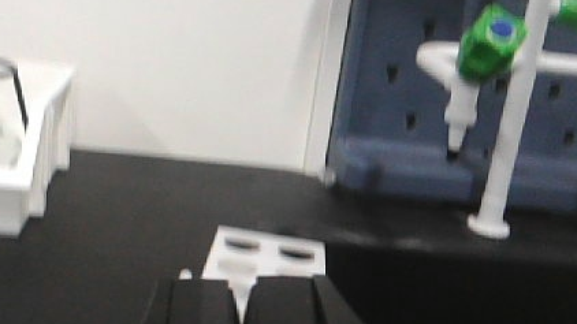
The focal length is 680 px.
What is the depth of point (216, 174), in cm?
82.6
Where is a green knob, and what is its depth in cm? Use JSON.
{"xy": [494, 37], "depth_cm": 49.8}
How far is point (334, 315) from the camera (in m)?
0.102
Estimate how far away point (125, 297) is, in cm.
52.8
